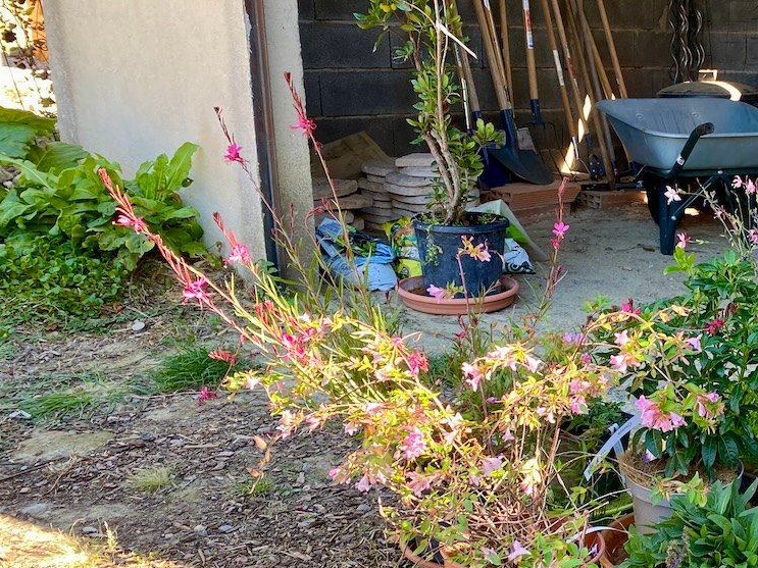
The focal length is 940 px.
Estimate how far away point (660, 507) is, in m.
2.285
